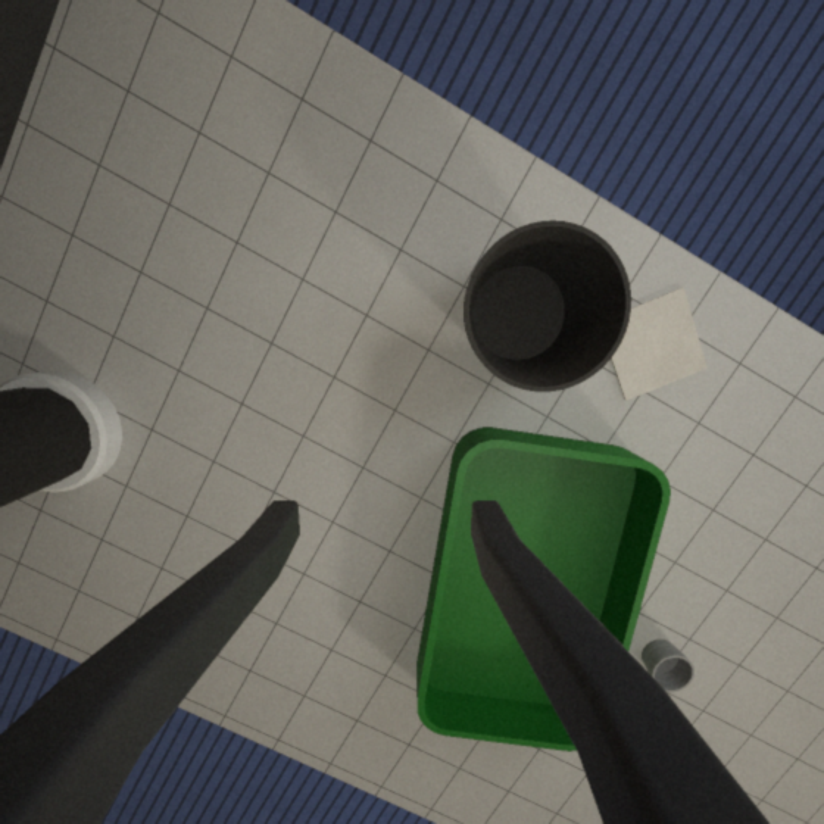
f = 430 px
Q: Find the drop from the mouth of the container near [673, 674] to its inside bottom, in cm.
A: around 1.6 centimeters
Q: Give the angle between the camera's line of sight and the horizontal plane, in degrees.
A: around 79 degrees
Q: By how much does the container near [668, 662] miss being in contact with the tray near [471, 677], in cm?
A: around 3.6 centimeters
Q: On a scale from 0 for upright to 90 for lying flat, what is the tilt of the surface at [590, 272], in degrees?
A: around 9 degrees
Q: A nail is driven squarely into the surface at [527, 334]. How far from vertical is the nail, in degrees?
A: around 0 degrees
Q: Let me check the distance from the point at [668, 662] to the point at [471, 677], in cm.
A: around 16.7 centimeters
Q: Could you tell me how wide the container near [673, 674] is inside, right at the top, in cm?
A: around 3.0 centimeters
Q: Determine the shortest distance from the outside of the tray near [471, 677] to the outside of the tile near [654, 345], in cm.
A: around 3.5 centimeters
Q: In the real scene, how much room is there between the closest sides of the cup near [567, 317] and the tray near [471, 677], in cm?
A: around 4.2 centimeters
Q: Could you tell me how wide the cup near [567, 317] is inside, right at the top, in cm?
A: around 9.0 centimeters
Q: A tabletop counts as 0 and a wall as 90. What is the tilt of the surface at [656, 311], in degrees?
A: around 0 degrees
